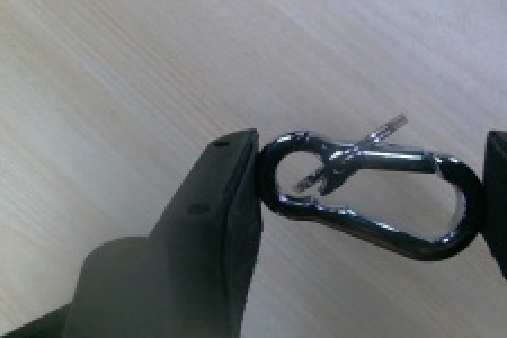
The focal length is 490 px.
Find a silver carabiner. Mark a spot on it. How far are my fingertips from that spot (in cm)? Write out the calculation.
Where the fingertips would meet: pixel (366, 167), depth ≈ 11.2 cm
Silver carabiner: pixel (363, 156), depth ≈ 9.4 cm
Forward = object depth - fingertip depth = 9.4 - 11.2 = -1.8 cm
Right of the fingertips ≈ -0.2 cm
Down from the fingertips ≈ -0.3 cm
Straight-line distance = √(forward² + right² + down²) = √((-1.8)² + (-0.2)² + (-0.3)²) = 1.8 cm
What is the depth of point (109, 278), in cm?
6.3
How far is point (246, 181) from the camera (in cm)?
8.8
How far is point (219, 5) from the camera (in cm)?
16.1
